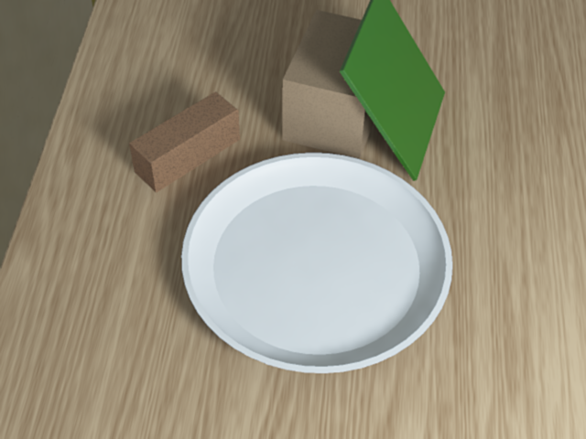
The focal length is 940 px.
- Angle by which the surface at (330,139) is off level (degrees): 90
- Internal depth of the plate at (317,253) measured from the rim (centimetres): 1.5
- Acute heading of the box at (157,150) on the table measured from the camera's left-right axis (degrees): 42
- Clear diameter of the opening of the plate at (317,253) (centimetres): 19.3
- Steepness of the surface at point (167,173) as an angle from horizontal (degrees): 90
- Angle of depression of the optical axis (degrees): 52
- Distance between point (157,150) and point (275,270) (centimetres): 13.5
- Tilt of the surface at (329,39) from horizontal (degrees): 0
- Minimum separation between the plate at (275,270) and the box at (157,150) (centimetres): 3.9
